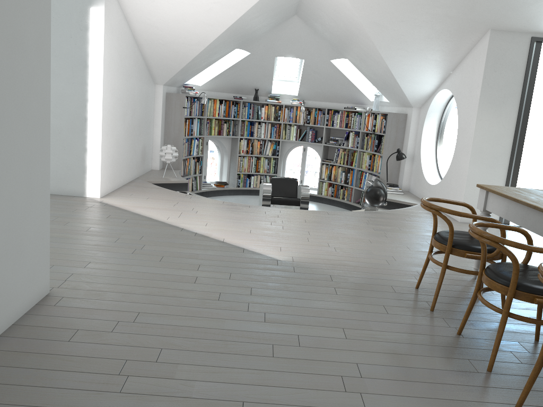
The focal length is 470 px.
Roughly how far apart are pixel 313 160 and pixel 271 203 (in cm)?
2675

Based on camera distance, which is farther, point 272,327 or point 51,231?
point 51,231

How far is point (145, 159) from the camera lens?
25.6 feet

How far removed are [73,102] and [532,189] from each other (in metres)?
4.89

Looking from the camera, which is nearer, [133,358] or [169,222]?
[133,358]

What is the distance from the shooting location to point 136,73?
6.83 metres

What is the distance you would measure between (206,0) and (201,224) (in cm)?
274

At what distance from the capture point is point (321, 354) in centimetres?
253

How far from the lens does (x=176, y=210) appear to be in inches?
215

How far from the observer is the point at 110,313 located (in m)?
2.78

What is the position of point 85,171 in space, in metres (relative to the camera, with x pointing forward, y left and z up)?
(5.68, 2.24, 0.22)

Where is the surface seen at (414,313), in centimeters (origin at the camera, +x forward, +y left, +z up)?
(315, -96, -84)

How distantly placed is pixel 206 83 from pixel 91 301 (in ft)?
23.0

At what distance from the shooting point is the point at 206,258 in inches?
153

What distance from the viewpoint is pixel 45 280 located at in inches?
115

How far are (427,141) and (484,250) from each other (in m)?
5.51

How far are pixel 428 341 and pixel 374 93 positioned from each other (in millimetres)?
7238

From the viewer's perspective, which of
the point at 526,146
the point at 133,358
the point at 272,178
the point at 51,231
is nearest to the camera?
the point at 133,358

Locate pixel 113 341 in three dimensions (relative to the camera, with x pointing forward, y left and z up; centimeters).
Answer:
(247, 83, -80)

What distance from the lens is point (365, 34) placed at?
6.18 m

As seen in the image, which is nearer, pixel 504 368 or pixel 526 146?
pixel 504 368

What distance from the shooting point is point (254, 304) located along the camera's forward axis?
3083mm

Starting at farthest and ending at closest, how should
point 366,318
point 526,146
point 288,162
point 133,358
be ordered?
point 288,162, point 526,146, point 366,318, point 133,358
